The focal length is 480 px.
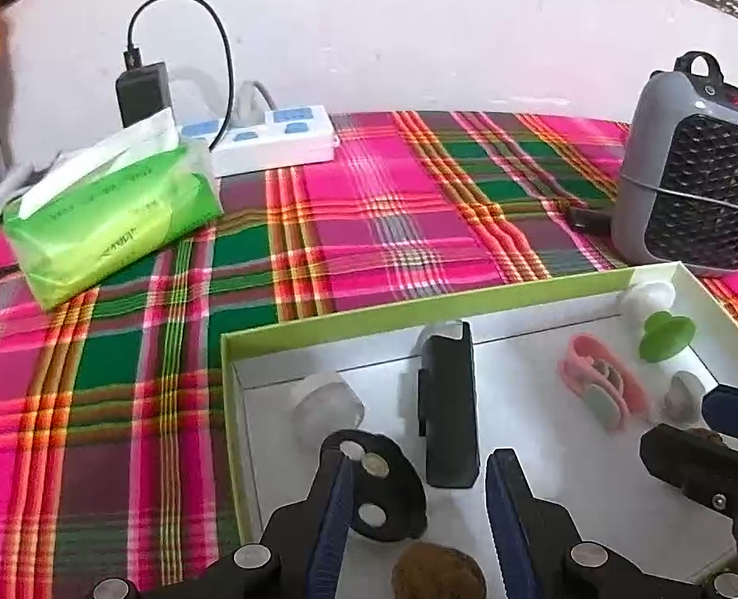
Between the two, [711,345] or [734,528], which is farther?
[711,345]

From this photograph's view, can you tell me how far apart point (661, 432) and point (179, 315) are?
0.748 ft

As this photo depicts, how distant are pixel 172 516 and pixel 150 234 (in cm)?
17.0

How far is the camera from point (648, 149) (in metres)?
0.23

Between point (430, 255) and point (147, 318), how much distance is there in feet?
0.54

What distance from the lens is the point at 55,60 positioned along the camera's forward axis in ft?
1.29

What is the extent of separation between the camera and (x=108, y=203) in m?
0.27

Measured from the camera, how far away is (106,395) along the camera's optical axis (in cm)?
20.4

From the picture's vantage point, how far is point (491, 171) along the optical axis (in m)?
0.38

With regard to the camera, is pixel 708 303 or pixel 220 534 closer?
pixel 220 534

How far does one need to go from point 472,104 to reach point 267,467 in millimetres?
470

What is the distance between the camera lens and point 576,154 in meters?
0.42

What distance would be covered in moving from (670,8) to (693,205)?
0.40 meters

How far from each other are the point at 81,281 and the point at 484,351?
0.23 meters

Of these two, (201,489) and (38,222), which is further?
(38,222)

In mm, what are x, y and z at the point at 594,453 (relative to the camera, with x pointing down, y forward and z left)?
(65, 180, -95)

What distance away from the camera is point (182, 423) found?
0.19 meters

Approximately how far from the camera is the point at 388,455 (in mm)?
166

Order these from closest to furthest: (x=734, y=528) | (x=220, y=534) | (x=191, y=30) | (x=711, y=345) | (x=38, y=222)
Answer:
1. (x=734, y=528)
2. (x=220, y=534)
3. (x=711, y=345)
4. (x=38, y=222)
5. (x=191, y=30)

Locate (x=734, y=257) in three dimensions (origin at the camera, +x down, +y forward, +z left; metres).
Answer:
(-0.034, 0.251, -0.240)

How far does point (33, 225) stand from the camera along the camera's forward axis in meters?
0.24

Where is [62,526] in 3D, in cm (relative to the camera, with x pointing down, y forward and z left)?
(8.9, 15.4, 13.1)

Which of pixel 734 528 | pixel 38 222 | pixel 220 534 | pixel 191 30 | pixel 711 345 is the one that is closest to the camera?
pixel 734 528
